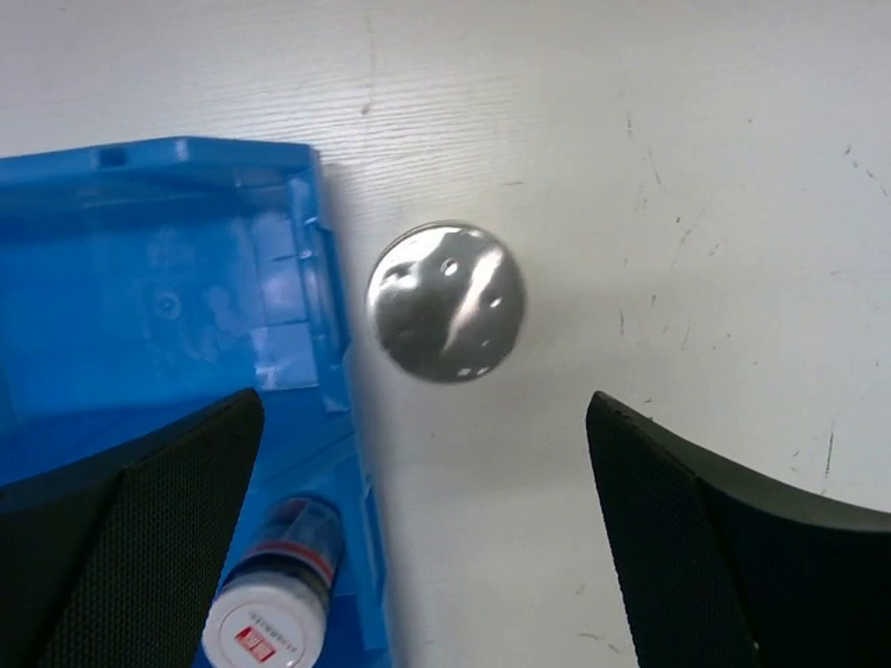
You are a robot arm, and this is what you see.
1. i need the depth for the polished lid
33.9 cm
2. What's the grasp width for the polished lid?
9.9 cm
